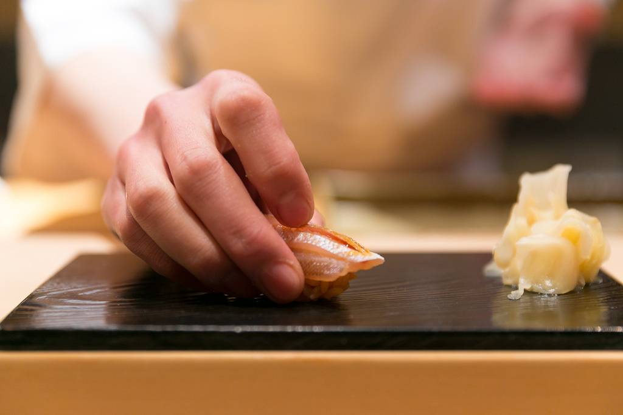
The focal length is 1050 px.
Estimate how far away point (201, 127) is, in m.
0.44
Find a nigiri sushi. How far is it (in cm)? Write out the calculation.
Location: (326, 258)
Opposite edges: (267, 216), (355, 274)
Span in pixels = √((355 - 267)² + (274 - 216)²) = 105 px
Actual span ≈ 4.2 cm
Distance from the camera = focal length · actual span / span in pixels = 1050 · 4.2 / 105 = 42.0 cm
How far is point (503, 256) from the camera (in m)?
0.45
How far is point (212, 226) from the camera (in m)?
0.42
